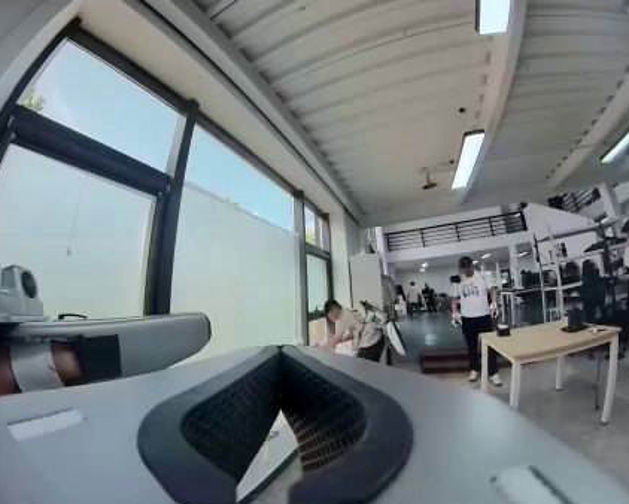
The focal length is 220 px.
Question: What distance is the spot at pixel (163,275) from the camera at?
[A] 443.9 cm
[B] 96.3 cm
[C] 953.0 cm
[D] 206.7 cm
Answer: B

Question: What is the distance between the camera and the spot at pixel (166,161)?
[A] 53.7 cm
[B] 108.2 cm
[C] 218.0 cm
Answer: B

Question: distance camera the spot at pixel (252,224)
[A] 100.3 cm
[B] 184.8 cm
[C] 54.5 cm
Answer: B

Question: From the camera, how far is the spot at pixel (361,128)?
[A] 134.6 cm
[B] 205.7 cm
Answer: B

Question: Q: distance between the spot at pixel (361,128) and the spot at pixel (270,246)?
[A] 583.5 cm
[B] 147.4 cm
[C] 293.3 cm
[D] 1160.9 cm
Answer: B

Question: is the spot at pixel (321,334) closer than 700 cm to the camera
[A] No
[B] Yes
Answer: B

